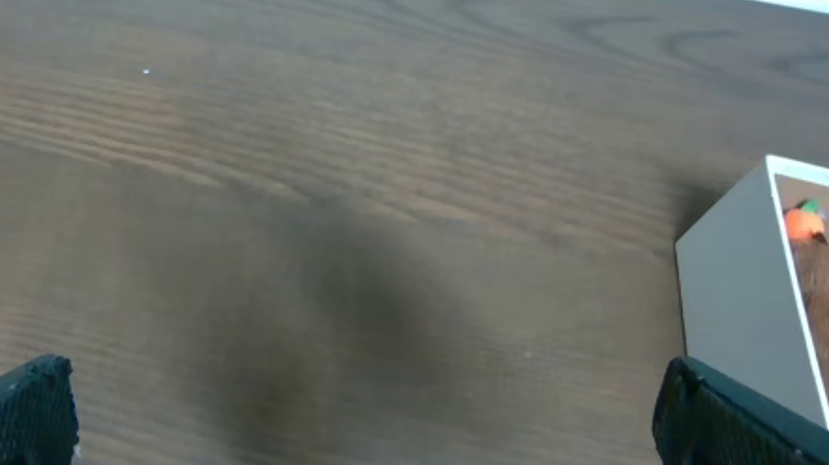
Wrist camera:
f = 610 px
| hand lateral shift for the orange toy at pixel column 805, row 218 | 26.9 cm right. |
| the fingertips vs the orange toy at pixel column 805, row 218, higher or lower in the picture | Lower. |
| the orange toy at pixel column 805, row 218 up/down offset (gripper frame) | 11.0 cm down. |
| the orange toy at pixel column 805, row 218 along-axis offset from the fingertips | 24.4 cm. |
